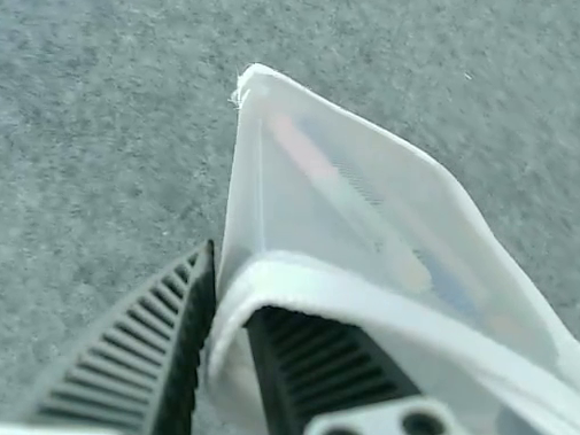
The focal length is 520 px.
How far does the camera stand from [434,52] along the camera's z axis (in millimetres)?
296

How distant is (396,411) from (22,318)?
0.657 ft

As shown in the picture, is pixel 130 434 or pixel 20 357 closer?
pixel 130 434

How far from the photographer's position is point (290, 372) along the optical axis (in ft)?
0.302

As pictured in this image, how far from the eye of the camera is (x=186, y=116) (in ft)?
0.841

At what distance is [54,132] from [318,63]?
0.454ft

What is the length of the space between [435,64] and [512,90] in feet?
0.161

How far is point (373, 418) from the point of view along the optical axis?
0.251 ft

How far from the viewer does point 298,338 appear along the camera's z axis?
9.9 cm

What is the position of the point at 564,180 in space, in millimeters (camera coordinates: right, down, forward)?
(157, -21, 303)

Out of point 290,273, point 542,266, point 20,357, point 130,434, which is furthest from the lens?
point 542,266

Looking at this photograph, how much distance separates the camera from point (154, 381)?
0.284ft

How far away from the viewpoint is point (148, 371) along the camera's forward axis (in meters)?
0.088

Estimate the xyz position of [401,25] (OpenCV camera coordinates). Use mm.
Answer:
(63, -108, 293)

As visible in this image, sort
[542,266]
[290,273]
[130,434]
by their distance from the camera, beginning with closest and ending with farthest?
[130,434]
[290,273]
[542,266]

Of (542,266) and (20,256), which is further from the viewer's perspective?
(542,266)

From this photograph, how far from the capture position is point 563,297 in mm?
291

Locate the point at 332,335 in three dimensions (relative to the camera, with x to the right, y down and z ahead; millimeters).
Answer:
(8, 22, 97)

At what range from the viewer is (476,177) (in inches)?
11.40

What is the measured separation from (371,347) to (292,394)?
1.6 centimetres

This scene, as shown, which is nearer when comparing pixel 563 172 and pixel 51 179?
pixel 51 179

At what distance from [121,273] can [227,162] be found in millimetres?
74

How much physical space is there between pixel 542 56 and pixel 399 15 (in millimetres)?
93
